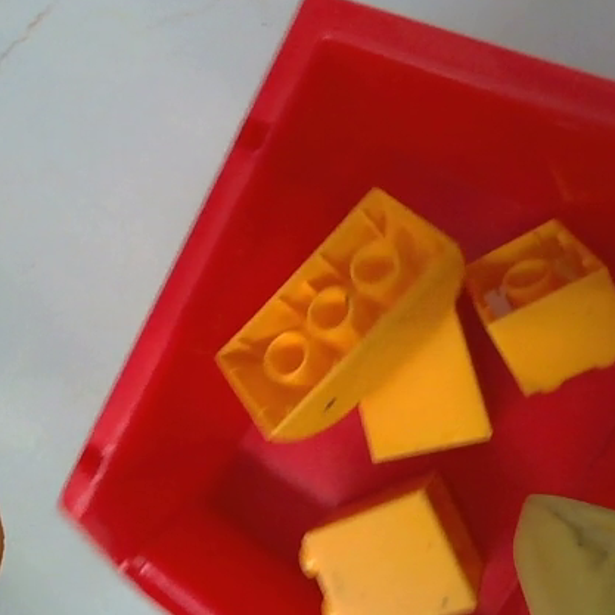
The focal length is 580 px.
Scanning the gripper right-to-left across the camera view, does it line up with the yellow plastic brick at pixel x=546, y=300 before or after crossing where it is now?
before
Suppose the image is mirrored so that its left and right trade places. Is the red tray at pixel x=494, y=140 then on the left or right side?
left
